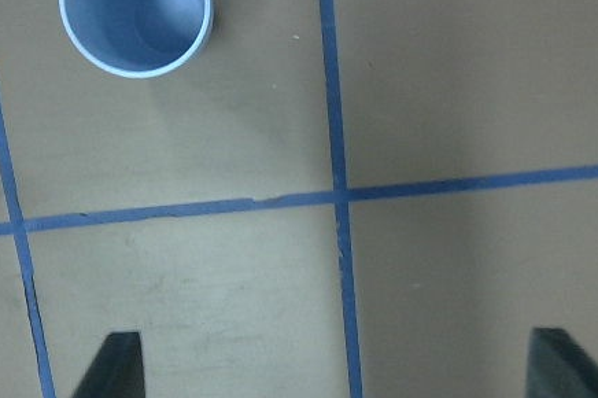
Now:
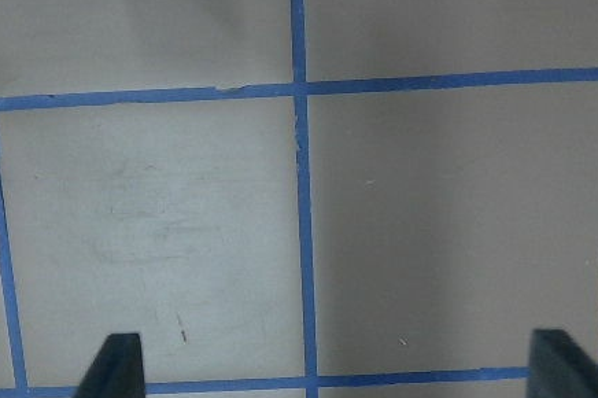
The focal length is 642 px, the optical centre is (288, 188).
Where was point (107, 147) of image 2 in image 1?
[143, 262]
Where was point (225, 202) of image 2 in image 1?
[267, 312]
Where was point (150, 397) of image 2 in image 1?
out of view
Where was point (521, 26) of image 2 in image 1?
[575, 121]
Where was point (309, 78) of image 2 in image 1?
[349, 185]
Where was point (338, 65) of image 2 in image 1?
[379, 170]
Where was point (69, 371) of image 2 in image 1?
out of view
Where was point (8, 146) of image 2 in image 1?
[43, 265]
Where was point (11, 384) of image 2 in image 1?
out of view
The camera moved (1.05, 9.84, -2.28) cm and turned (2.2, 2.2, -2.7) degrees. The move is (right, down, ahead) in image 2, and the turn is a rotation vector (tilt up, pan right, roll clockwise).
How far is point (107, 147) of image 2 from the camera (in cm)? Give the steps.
Match in image 1: (143, 262)
Lens distortion: small
Without the rotation = (143, 262) rotated by (-2.2, -2.2, 2.7) degrees = (112, 280)
Parallax in y = 280 − 147 = 133 px
Pixels from centre = 280 − 188 = 92 px
Depth = (focal length × move down − pixels from centre × move ahead) ÷ parallax = (642 × 9.84 − 92 × (-2.28)) ÷ 133 = (6317.28 − (-209.76)) ÷ 133 = 6527.04 ÷ 133 = 49.1 cm
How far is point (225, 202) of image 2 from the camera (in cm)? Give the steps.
Match in image 1: (267, 312)
Lens distortion: small
Without the rotation = (267, 312) rotated by (-2.2, -2.2, 2.7) degrees = (236, 336)
Parallax in y = 336 − 202 = 134 px
Pixels from centre = 336 − 188 = 148 px
Depth = (focal length × move down − pixels from centre × move ahead) ÷ parallax = (642 × 9.84 − 148 × (-2.28)) ÷ 134 = (6317.28 − (-337.44)) ÷ 134 = 6654.72 ÷ 134 = 49.7 cm
